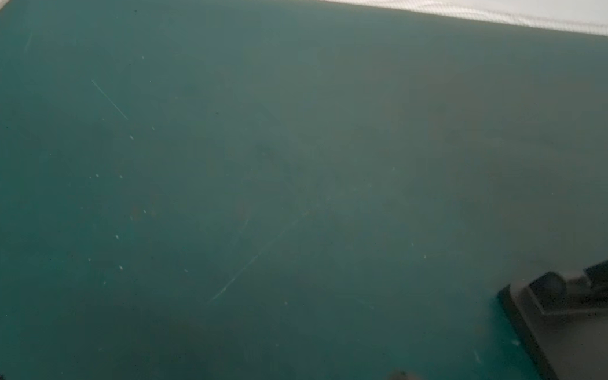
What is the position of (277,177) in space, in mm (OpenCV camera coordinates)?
(-19, -8, 251)

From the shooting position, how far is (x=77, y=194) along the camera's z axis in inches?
8.21

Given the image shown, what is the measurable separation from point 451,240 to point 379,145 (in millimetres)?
73

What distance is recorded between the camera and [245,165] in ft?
0.826

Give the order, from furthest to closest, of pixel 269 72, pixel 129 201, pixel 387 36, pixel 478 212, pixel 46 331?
pixel 387 36 → pixel 269 72 → pixel 478 212 → pixel 129 201 → pixel 46 331

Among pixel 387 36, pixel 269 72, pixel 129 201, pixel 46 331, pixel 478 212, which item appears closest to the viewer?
pixel 46 331

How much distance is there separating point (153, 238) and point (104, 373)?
0.227 ft

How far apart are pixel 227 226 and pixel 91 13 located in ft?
0.830

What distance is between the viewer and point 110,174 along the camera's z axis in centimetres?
22.3

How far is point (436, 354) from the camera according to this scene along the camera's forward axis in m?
0.207

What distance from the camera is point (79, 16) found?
0.316 metres

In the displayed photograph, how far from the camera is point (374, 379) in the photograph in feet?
0.631

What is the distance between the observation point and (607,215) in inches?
11.40

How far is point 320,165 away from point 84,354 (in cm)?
17.3

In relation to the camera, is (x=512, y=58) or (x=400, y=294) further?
(x=512, y=58)

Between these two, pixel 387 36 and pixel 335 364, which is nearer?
pixel 335 364

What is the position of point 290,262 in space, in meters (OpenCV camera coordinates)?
(-0.009, 0.036, 0.217)

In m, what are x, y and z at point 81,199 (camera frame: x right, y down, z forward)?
(-0.131, 0.006, 0.207)

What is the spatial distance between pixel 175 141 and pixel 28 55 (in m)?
0.157

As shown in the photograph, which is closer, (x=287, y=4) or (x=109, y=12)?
(x=109, y=12)

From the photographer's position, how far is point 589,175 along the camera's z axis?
12.22 inches

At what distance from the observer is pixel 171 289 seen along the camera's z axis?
0.625 ft

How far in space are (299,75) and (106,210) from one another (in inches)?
7.33
